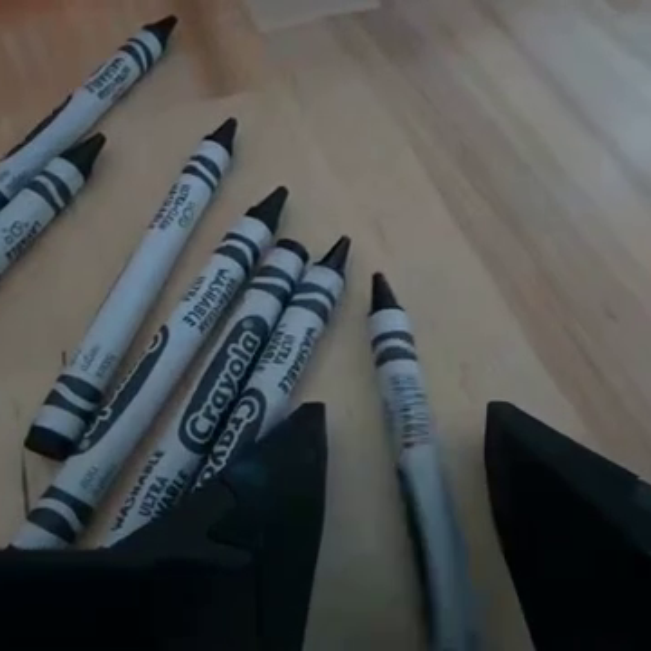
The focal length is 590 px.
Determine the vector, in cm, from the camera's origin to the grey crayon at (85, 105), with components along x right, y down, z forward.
-6.8, -5.7, 15.1
